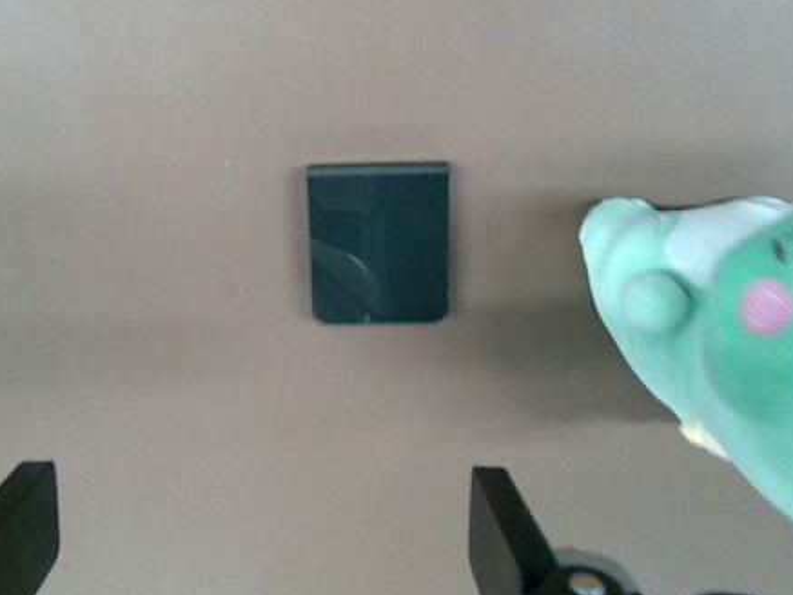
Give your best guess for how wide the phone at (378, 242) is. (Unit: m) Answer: Roughly 0.072 metres
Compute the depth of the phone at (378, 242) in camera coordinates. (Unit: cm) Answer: Roughly 36.1 centimetres
